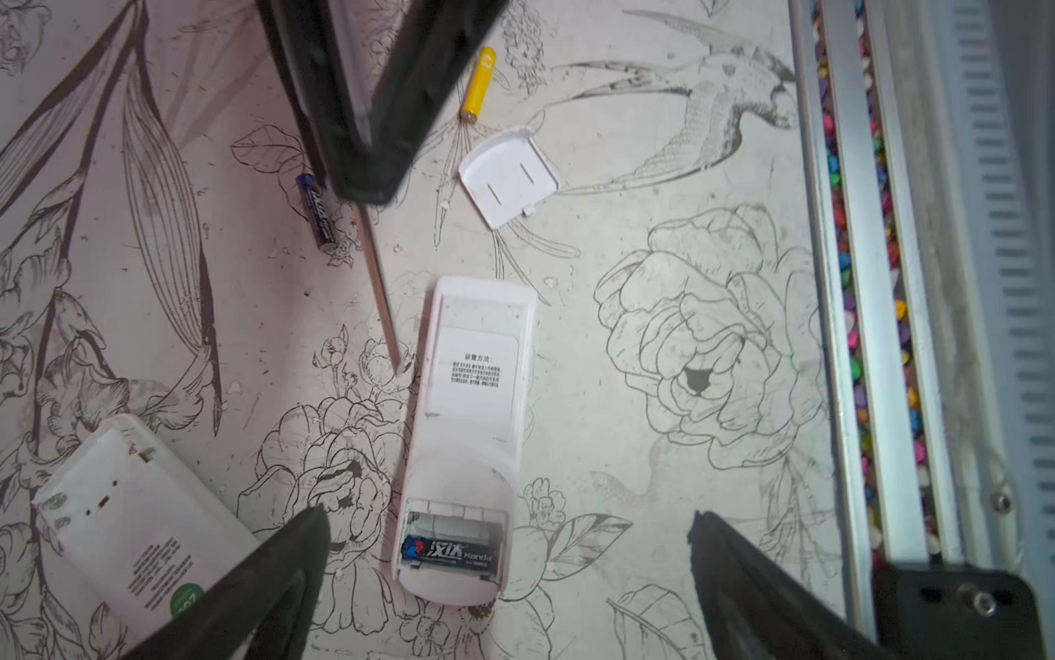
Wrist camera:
Q1. is the white cover at x=509, y=174 too wide for a gripper opening of 0.04 m?
A1. Yes

Q2. Which way in the image, up or down, should the robot move the yellow battery at x=478, y=83 to put it at the white remote control at x=467, y=400?
A2. Down

Q3. Relative to the photo, should the white remote control at x=467, y=400 be pushed down or up so it arrives at the white cover at x=509, y=174?
A3. Up

